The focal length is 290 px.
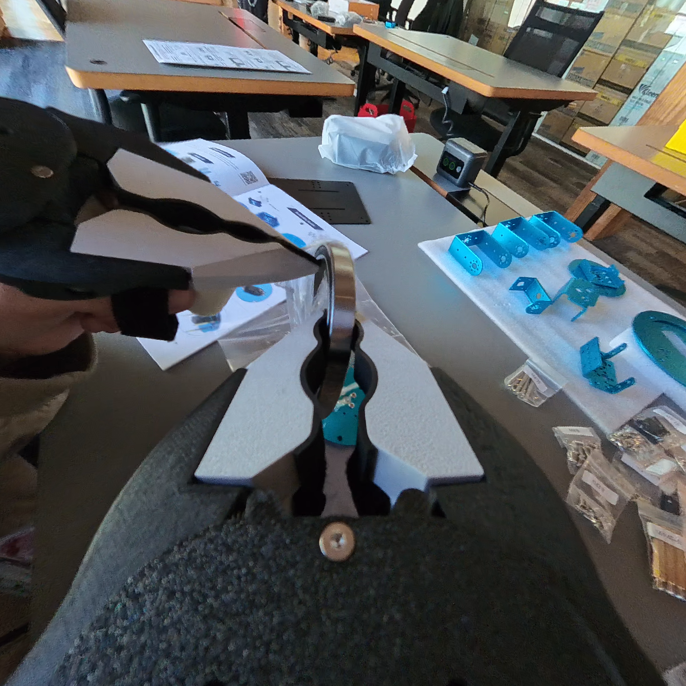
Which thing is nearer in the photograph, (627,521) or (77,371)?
(77,371)

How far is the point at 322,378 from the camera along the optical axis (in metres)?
0.111

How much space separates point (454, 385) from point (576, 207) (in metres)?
2.832

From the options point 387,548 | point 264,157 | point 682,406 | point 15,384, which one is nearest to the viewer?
point 387,548

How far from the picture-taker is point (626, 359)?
0.335 meters

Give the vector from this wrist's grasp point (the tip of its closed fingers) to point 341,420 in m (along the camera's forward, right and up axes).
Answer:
(0.092, -0.001, -0.081)

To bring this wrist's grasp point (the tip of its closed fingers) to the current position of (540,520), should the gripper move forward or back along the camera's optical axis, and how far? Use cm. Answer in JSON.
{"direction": "back", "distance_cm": 9.6}

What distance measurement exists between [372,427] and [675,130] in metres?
1.861

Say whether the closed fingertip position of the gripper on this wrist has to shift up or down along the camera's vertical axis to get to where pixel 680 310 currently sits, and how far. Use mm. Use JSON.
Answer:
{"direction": "up", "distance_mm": 32}

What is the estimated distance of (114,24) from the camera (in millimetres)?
945

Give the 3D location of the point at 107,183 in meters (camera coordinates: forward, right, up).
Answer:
(0.134, -0.109, 0.074)

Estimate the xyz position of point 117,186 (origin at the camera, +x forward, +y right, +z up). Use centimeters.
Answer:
(12.6, -9.8, 6.8)

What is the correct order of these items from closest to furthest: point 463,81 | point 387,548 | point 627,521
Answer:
point 387,548, point 627,521, point 463,81

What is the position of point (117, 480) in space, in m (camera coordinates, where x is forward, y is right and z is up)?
(0.202, -0.159, -0.097)

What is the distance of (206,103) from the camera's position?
81.7 centimetres

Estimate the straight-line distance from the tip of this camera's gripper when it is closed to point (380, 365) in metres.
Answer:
0.061

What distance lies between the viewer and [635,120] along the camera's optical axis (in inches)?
109.76

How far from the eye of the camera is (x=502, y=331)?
0.344m

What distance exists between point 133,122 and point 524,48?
7.292 ft

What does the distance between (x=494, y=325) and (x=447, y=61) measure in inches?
66.70

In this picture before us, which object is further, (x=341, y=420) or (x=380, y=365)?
(x=341, y=420)

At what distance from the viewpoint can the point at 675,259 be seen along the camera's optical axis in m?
2.070

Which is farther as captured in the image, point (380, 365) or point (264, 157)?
point (264, 157)

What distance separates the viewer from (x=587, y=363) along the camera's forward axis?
1.021ft

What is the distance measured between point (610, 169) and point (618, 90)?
3.263 metres

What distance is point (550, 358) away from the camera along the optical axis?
0.323 m
